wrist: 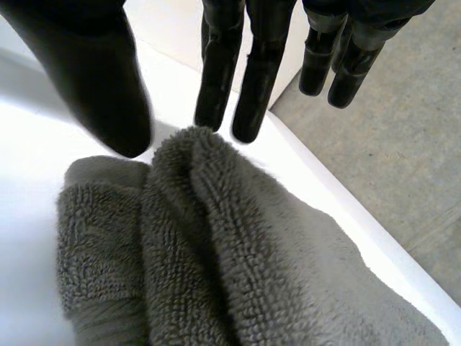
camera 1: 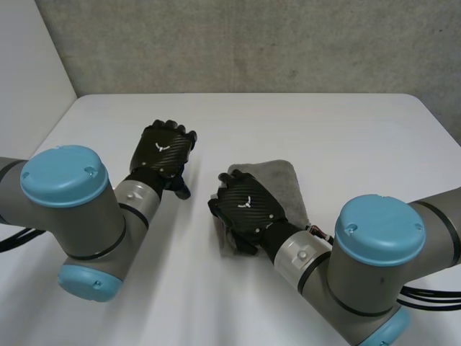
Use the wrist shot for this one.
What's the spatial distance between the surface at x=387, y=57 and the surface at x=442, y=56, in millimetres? 118 mm
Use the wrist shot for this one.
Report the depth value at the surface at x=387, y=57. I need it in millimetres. 708 mm
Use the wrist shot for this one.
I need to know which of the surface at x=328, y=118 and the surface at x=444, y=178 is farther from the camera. The surface at x=328, y=118
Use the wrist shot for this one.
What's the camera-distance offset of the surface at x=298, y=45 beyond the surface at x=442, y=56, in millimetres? 211 mm
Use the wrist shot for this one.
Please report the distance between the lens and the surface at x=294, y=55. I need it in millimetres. 846 mm
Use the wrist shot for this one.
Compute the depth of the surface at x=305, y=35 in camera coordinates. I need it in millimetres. 818 mm
